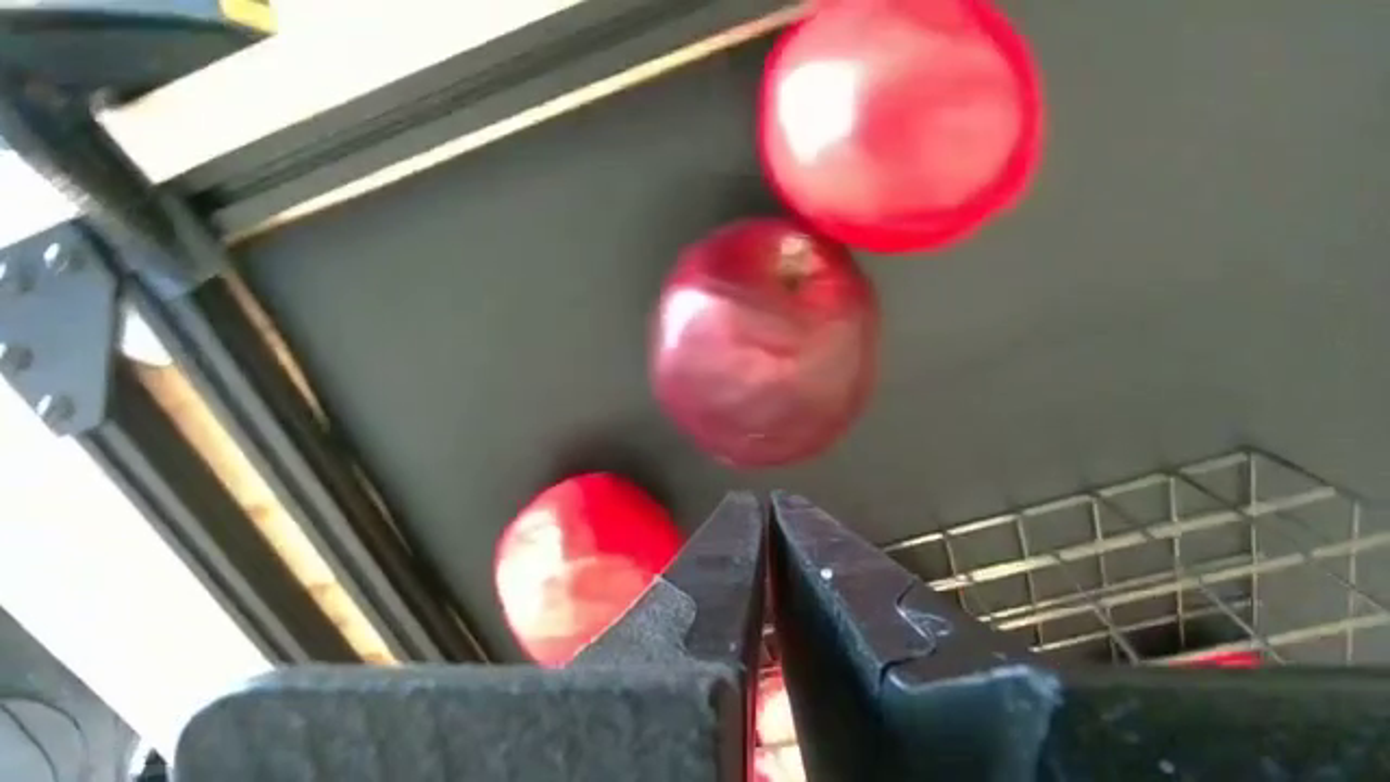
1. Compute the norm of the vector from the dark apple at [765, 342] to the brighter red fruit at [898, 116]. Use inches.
2.4
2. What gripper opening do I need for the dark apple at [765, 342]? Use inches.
2.4
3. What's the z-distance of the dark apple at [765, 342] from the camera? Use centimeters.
17.8
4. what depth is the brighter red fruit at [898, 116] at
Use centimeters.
15.7
